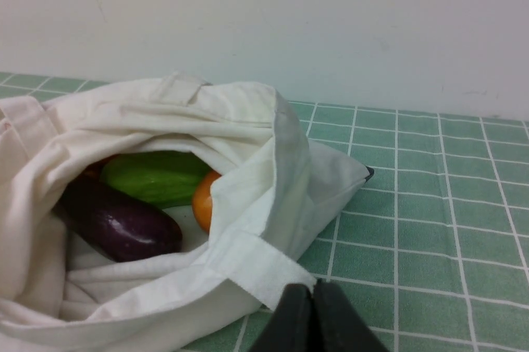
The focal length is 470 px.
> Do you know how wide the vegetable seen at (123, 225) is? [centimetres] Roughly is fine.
Around 4 centimeters.
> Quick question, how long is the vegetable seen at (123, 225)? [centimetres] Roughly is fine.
Around 9 centimeters.
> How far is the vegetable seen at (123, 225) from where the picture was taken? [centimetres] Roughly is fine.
Around 30 centimeters.
